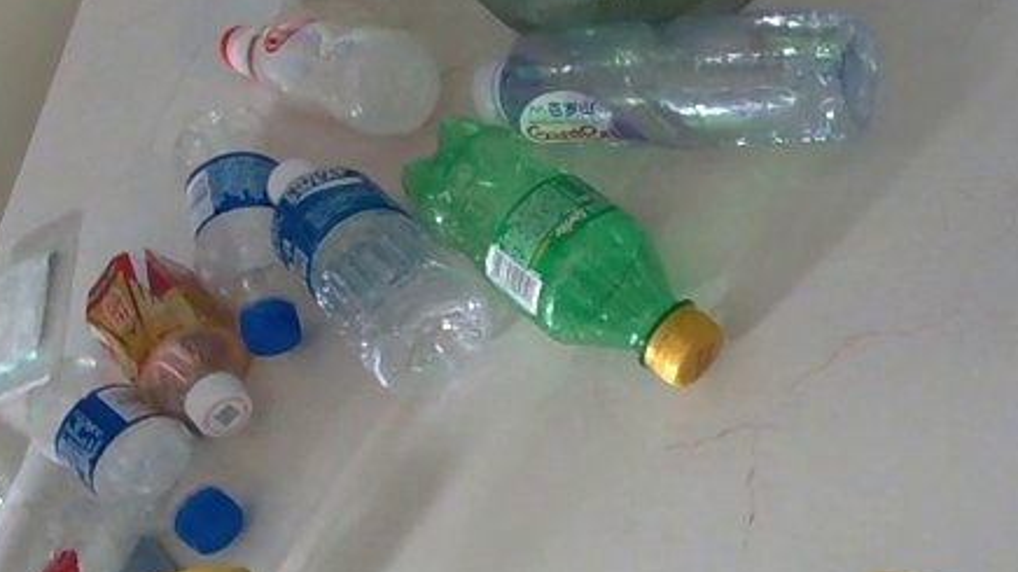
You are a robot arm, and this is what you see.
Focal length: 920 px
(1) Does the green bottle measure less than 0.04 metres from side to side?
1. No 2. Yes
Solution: 1
